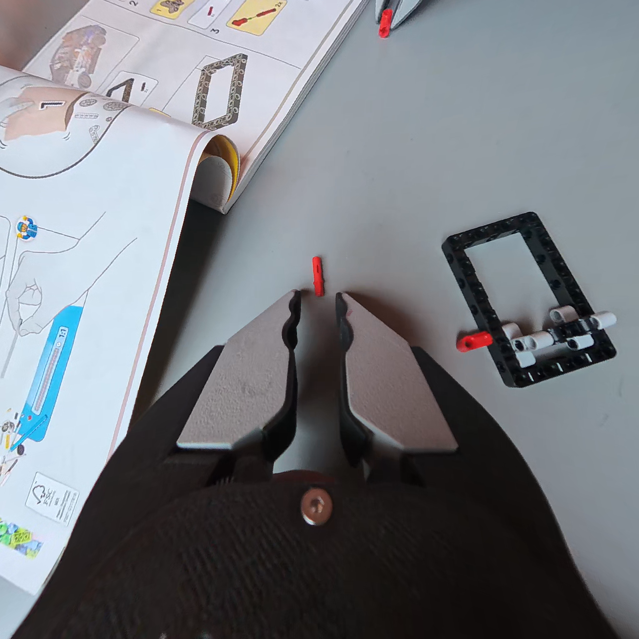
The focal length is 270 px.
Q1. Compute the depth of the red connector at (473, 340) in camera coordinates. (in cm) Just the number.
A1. 13.9

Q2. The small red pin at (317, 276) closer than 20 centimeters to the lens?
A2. yep

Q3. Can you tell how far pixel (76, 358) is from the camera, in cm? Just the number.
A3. 13.5

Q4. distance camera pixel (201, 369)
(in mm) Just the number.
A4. 85

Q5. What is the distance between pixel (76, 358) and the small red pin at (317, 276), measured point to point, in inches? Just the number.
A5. 5.2

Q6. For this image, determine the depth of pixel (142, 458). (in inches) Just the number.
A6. 2.4

